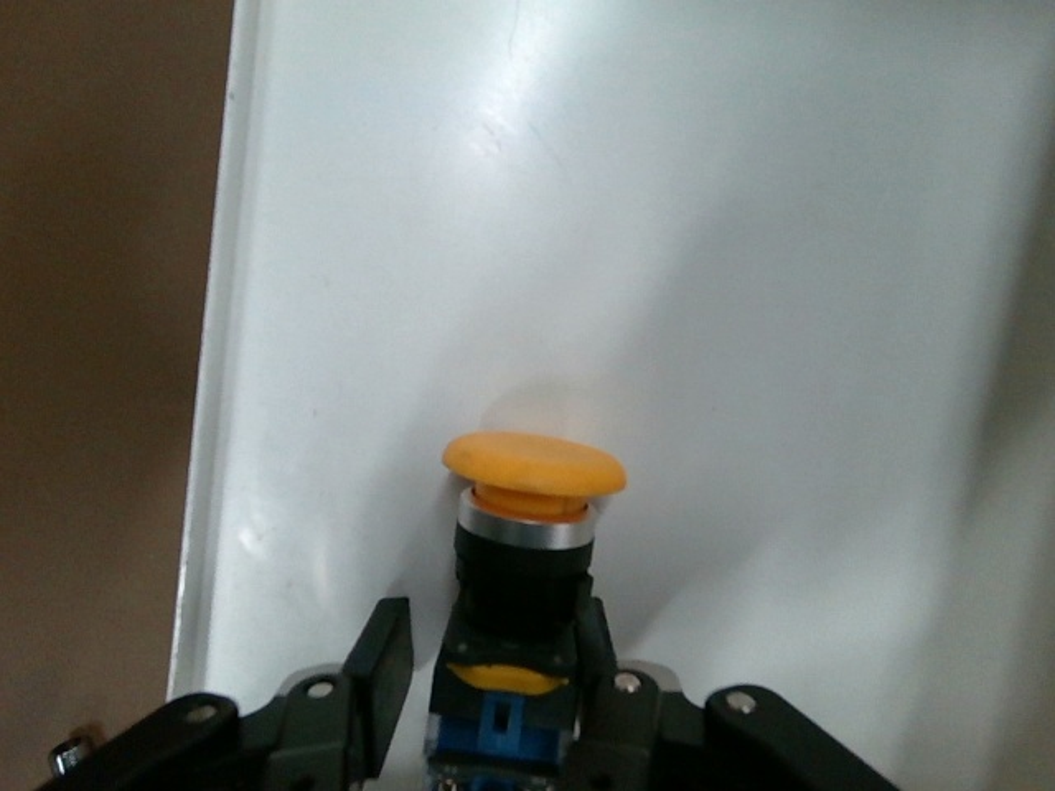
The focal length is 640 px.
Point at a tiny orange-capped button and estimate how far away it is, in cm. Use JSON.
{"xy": [533, 477], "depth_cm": 13.2}
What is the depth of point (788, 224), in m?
0.15
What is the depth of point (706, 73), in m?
0.15
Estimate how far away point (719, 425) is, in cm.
16.1
